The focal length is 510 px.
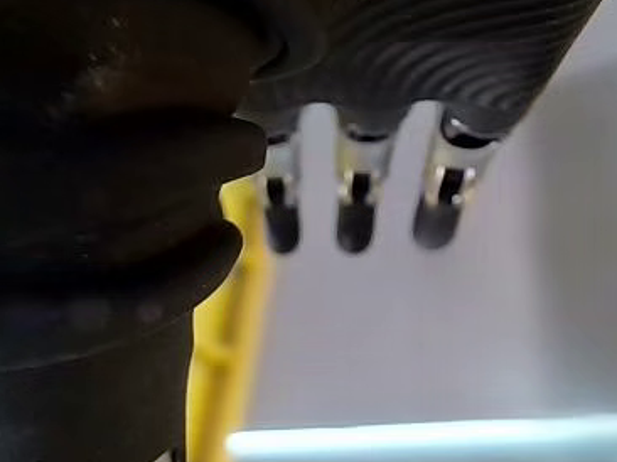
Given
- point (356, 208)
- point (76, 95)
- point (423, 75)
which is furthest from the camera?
point (356, 208)

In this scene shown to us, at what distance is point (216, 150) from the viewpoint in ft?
0.227

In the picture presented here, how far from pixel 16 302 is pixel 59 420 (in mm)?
21

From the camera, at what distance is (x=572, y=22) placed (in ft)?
0.296

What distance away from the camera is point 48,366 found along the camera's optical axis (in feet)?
0.204

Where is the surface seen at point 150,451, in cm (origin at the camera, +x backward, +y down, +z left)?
(-7.7, 3.6, 2.6)

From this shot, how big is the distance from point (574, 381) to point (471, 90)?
86.2 cm

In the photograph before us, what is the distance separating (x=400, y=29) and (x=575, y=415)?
870 millimetres

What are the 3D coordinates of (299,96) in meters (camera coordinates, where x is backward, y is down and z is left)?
(-0.110, -0.027, 0.002)

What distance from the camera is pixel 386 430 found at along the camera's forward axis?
0.910 meters

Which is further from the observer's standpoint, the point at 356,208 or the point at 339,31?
the point at 356,208

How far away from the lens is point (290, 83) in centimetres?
10.4

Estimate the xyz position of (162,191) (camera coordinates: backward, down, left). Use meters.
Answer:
(-0.062, -0.005, 0.018)

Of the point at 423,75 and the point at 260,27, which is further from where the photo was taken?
the point at 423,75

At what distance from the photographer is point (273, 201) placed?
0.557 ft

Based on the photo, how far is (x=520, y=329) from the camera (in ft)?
2.974

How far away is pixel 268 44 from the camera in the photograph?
7.7cm

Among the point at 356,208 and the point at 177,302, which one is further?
the point at 356,208

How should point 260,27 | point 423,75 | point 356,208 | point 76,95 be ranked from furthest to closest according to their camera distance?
point 356,208 → point 423,75 → point 260,27 → point 76,95

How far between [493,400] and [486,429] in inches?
2.01

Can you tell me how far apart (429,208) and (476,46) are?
80 millimetres

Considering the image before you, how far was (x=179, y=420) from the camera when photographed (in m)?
0.081
